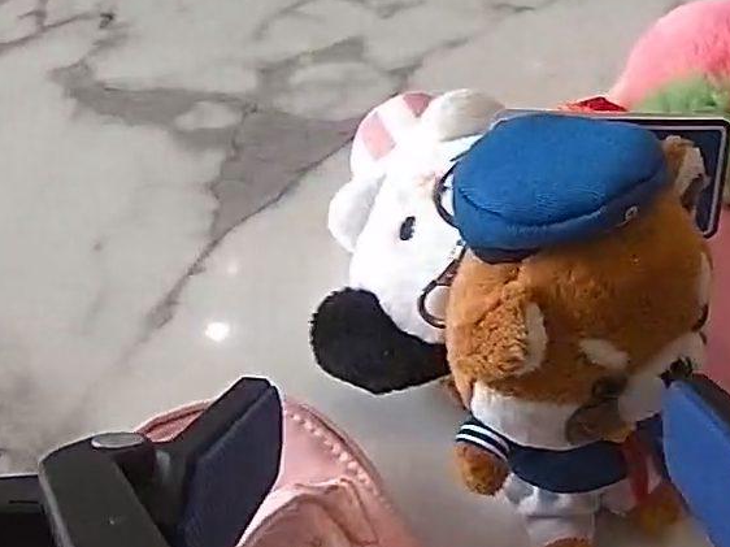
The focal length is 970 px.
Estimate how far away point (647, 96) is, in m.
0.345
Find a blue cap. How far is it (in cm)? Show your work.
Pixel: (557, 182)
Edges: (445, 207), (658, 146)
Size in the image = √((658 - 445)² + (207 - 146)²) = 222 px
True size ≈ 4.8 cm
Depth = focal length × true size / size in the image = 970 × 4.8 / 222 = 21.0 cm
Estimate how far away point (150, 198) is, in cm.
37.3
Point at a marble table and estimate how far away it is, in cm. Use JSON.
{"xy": [59, 27], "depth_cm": 45.8}
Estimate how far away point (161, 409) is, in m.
0.302
